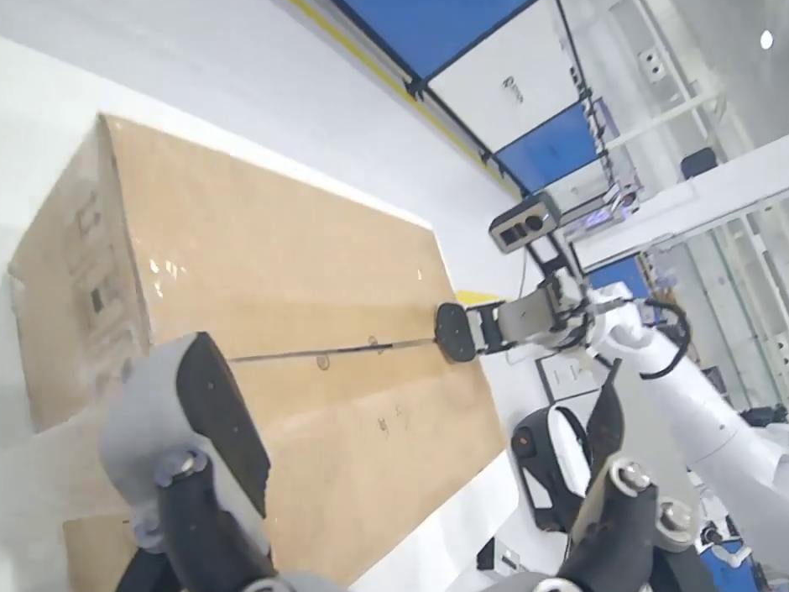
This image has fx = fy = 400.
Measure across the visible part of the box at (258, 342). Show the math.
Actual span ≈ 34.4 cm
Edge pixels: (36, 215), (479, 470)
Apparent span = sqrt((479 - 36)^2 + (470 - 215)^2) = 511 px
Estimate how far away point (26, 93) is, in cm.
28.5
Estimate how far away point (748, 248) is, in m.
6.79
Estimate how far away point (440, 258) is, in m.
0.42
